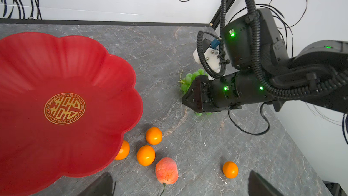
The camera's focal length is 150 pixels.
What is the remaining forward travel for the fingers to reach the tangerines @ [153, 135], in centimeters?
approx. 16.0 centimeters

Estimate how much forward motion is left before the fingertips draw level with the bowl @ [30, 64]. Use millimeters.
approx. 193 millimeters

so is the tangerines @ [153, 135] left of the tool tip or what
yes

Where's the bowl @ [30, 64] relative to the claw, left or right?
left

